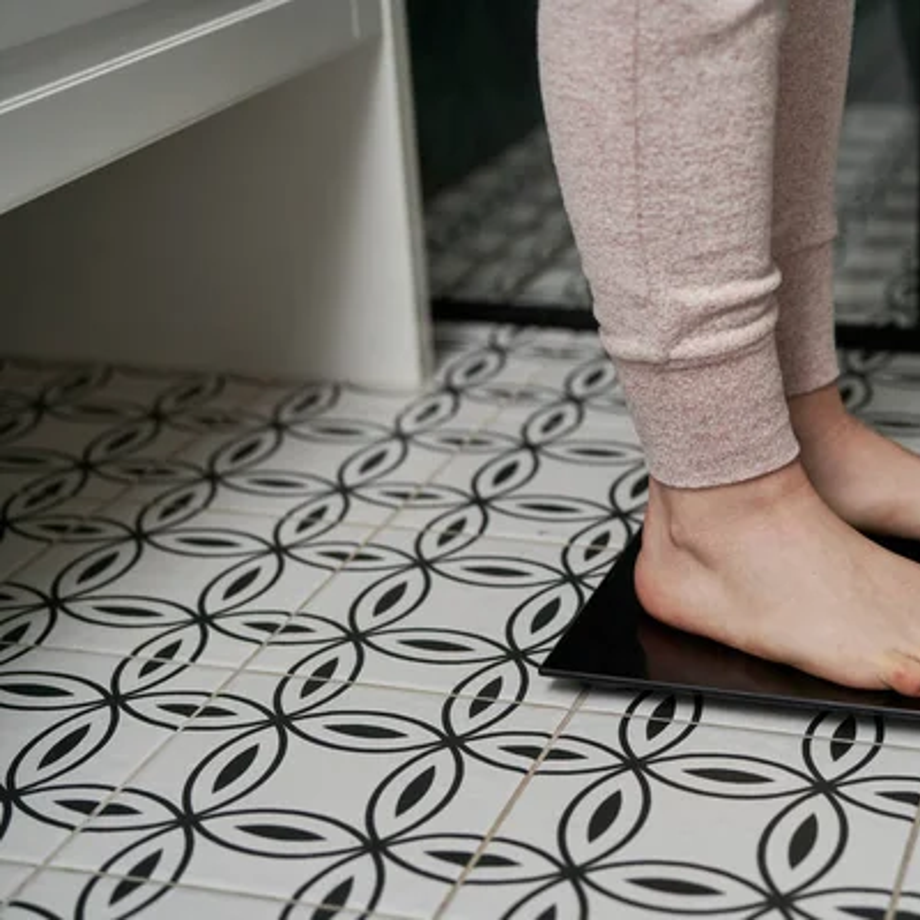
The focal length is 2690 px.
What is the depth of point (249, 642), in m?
1.571
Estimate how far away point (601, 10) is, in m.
1.343
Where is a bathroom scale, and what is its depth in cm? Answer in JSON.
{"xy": [762, 681], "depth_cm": 147.8}
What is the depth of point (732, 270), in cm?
139.1
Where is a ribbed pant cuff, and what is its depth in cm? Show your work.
Pixel: (711, 417)
Endpoints: (633, 412), (790, 422)
Span in the image = √((790 − 633)² + (422 − 412)²) = 157 px
Actual span ≈ 8.4 cm
Depth = focal length × actual span / span in the image = 2690 × 8.4 / 157 = 143.9 cm
